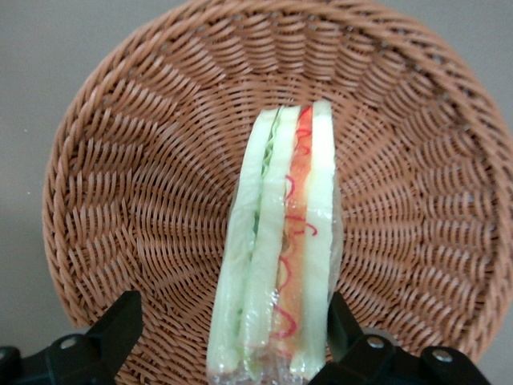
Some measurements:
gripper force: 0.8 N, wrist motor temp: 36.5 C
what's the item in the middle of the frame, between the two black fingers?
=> a sandwich in clear wrap
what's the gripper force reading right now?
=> 0.8 N
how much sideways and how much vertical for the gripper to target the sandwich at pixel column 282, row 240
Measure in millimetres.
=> right 23; up 36
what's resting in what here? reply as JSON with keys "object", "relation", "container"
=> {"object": "wrapped sandwich", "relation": "in", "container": "woven basket"}
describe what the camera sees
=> A plastic-wrapped sandwich with a red sauce squiggle lies in a round brown wicker basket on a grey surface, with black gripper fingers at the bottom of the frame.
